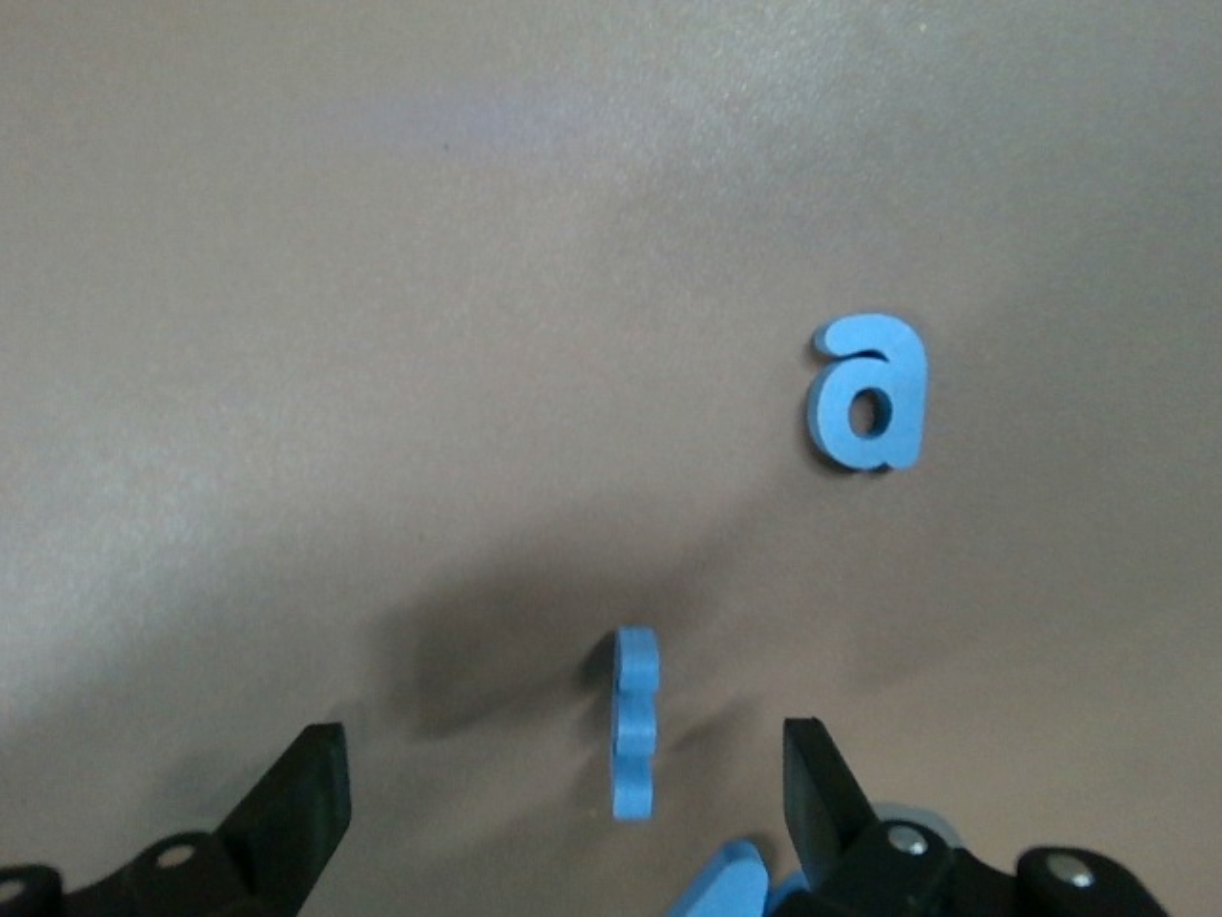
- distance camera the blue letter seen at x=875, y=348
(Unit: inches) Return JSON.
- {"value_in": 6.2}
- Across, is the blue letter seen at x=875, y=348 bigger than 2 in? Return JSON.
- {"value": false}
